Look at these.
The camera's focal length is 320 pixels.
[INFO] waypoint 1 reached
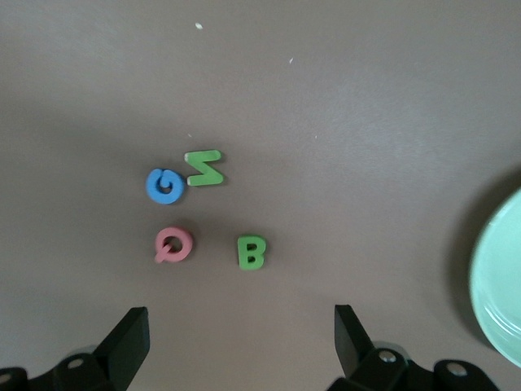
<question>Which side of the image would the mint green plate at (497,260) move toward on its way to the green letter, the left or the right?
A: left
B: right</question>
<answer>A</answer>
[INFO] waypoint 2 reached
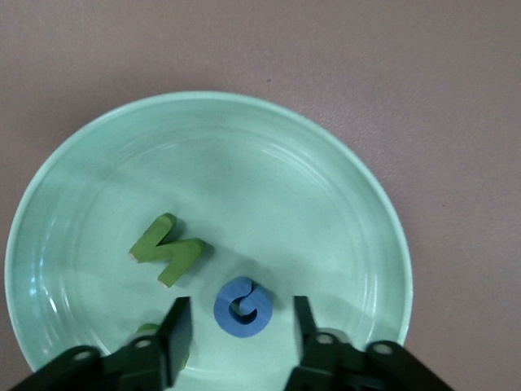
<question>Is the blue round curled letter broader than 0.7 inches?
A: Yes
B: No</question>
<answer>A</answer>
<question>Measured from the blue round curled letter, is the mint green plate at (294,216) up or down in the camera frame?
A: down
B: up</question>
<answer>B</answer>
